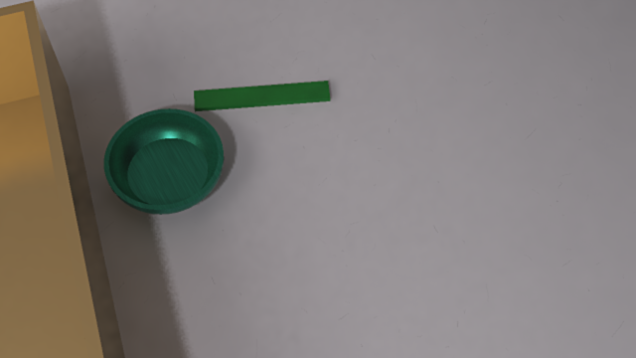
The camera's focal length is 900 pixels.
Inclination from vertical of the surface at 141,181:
90 degrees
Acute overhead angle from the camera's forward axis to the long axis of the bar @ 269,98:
85 degrees
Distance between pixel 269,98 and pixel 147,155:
0.114 meters
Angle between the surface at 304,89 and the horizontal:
0 degrees
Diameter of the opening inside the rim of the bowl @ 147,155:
0.086 meters
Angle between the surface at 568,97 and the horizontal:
0 degrees
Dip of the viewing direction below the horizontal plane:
59 degrees
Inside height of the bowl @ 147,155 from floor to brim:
0.021 meters
